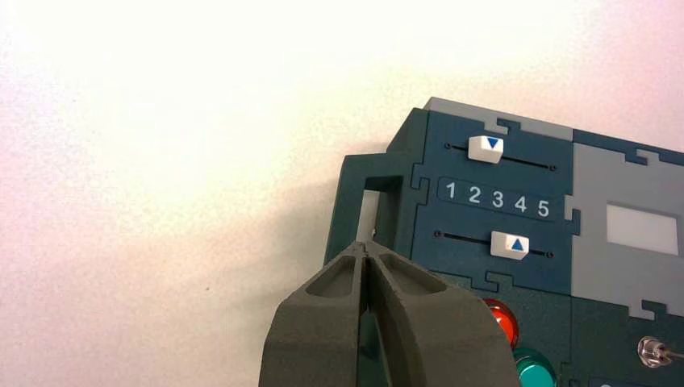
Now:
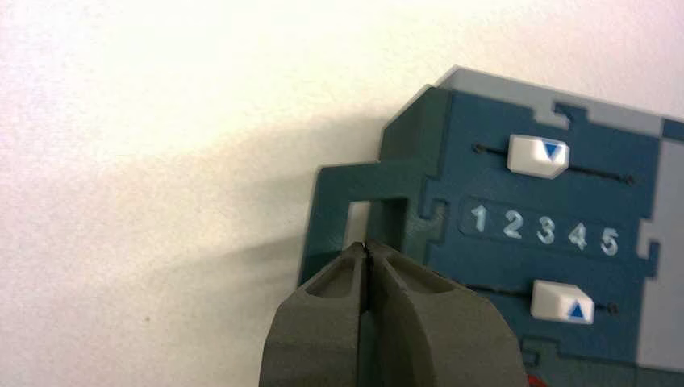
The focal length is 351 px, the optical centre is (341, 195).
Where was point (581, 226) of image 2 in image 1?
[522, 198]
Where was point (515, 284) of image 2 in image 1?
[479, 234]
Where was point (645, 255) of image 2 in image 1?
[569, 218]
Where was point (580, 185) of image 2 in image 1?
[519, 170]
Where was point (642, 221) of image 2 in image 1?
[566, 196]
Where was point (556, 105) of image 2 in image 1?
[498, 119]
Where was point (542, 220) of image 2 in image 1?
[495, 193]
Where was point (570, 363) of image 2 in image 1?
[523, 291]
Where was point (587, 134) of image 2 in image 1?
[522, 138]
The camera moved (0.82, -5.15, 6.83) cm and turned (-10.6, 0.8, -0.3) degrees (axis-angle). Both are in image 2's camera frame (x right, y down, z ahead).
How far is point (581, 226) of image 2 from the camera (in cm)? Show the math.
In image 1: (522, 198)
Lens distortion: small
Corrected for the turn = (522, 198) rotated by (10.6, -0.8, 0.3) degrees = (519, 134)
Disparity in y = 134 - 226 = -92 px
Pixels from centre = 134 - 195 = -61 px
Depth = (focal length * move down - pixels from centre * move ahead) / disparity = (351 * (-5.15) - (-61) * 6.83) / (-92) = (-1807.65 - (-416.63)) / (-92) = -1391.02 / (-92) = 15.1 cm
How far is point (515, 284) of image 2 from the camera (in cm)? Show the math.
In image 1: (479, 234)
Lens distortion: small
Corrected for the turn = (479, 234) rotated by (10.6, -0.8, 0.3) degrees = (473, 170)
Disparity in y = 170 - 284 = -114 px
Pixels from centre = 170 - 195 = -25 px
Depth = (focal length * move down - pixels from centre * move ahead) / disparity = (351 * (-5.15) - (-25) * 6.83) / (-114) = (-1807.65 - (-170.75)) / (-114) = -1636.9 / (-114) = 14.4 cm
